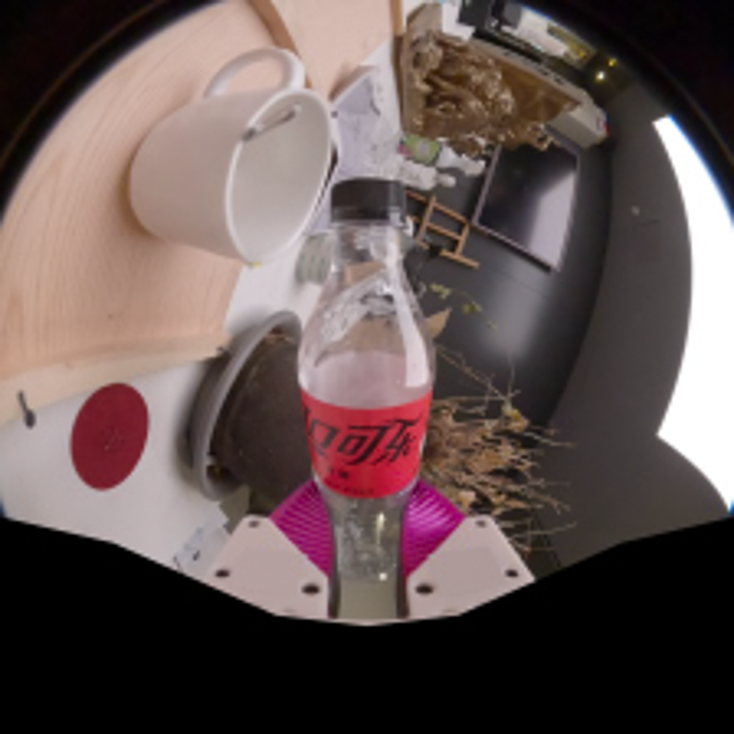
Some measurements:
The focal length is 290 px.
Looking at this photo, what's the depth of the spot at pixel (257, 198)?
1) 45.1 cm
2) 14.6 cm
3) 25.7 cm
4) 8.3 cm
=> 2
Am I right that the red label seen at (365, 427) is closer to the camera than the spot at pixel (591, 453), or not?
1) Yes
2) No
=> 1
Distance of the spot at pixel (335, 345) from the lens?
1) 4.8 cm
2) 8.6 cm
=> 2
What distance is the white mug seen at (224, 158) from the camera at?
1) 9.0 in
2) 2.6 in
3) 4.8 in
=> 2
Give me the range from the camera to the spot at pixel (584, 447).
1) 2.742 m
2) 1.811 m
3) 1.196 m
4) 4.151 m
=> 2
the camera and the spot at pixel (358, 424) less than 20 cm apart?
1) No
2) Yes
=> 2
